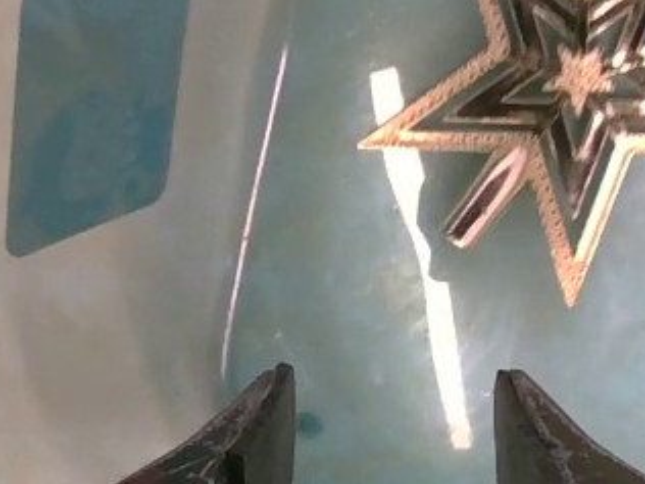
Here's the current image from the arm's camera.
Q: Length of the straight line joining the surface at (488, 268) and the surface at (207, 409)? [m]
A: Approximately 0.086 meters.
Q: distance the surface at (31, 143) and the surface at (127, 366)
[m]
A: Approximately 0.101 meters.
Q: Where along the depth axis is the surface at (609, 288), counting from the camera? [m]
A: Approximately 0.200 meters.
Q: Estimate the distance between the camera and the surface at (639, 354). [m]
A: Approximately 0.202 meters.
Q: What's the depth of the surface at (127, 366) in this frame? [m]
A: Approximately 0.242 meters.
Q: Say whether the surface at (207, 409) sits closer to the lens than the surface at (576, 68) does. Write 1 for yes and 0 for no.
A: 0
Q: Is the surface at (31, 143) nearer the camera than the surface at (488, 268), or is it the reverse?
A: The surface at (31, 143).
